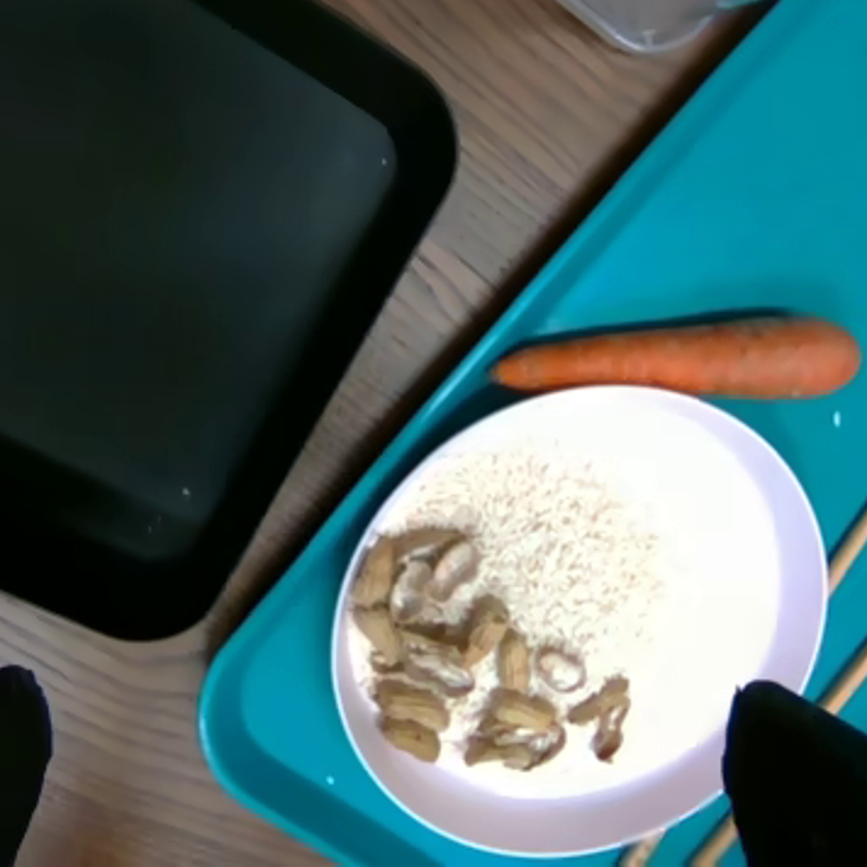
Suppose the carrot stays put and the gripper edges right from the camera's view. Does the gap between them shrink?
Yes
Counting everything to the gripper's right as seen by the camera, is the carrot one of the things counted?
Yes
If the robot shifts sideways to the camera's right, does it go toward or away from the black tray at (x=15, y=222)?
Away from
